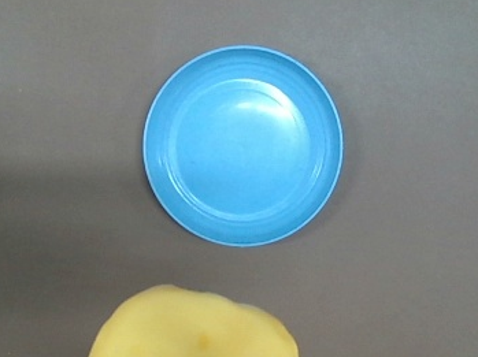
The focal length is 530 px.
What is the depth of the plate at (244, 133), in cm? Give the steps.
True span ≈ 19.7 cm
Edge pixels: (242, 47), (242, 245)
Span in the image = 245 − 47 = 198 px
Distance from the camera = focal length × true span ÷ span in the image = 530 × 19.7 ÷ 198 = 52.7 cm
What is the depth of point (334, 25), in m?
0.516
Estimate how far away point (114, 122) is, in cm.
54.6
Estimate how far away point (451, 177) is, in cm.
54.2
